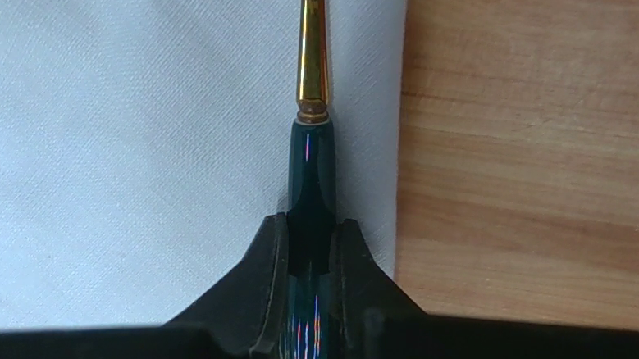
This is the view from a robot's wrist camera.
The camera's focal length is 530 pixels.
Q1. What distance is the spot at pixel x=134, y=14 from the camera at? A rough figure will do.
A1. about 14cm

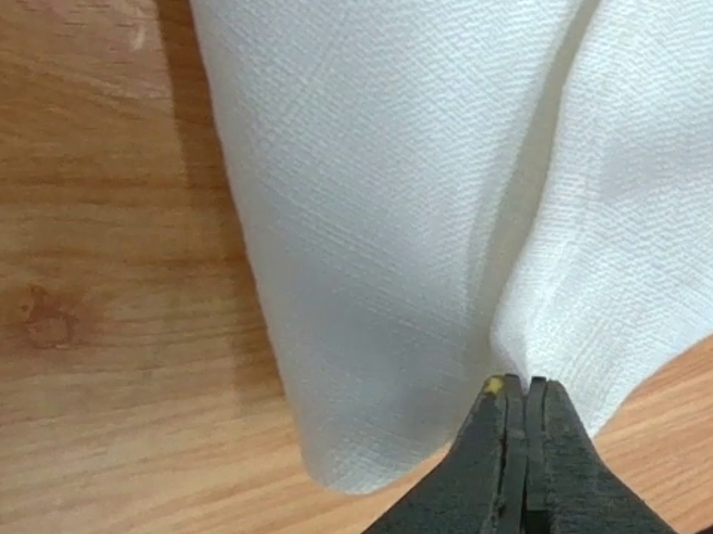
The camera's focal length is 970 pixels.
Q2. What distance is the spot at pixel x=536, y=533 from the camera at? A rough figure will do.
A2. about 9cm

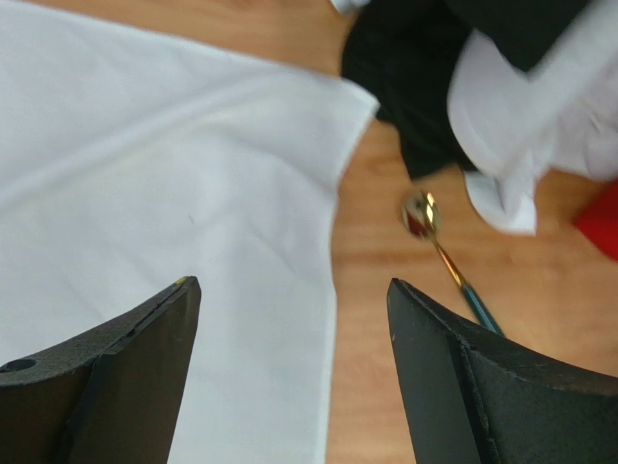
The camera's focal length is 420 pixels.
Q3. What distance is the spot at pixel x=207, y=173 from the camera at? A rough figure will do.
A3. about 38cm

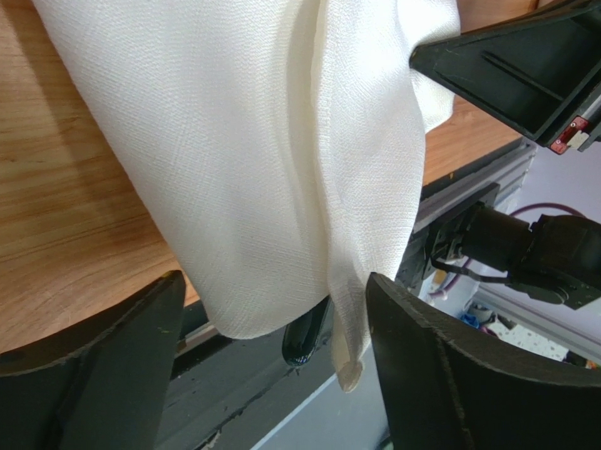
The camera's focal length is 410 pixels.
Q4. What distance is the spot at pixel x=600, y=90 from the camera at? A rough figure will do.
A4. about 21cm

